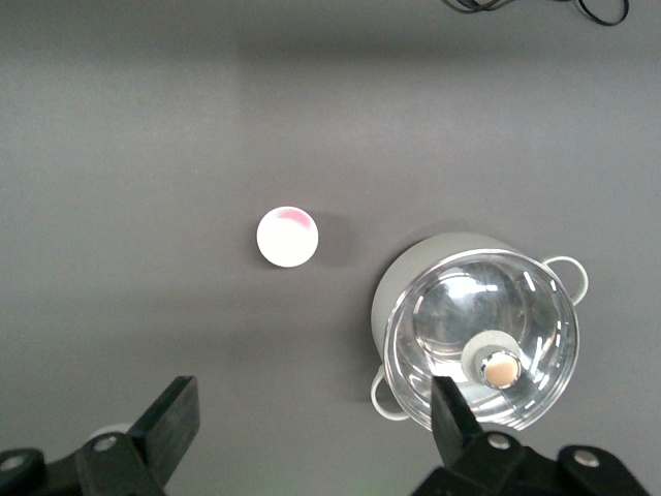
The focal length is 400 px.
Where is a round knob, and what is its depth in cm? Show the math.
Position in the image: (501, 368)
Edge pixels: (491, 356), (511, 386)
Span in pixels = √((511 − 491)² + (386 − 356)²) = 36 px
Physical span ≈ 3.9 cm
Depth = focal length × physical span ÷ span in pixels = 400 × 3.9 ÷ 36 = 43.3 cm
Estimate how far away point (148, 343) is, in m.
0.612
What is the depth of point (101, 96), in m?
0.547
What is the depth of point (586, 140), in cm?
57.1
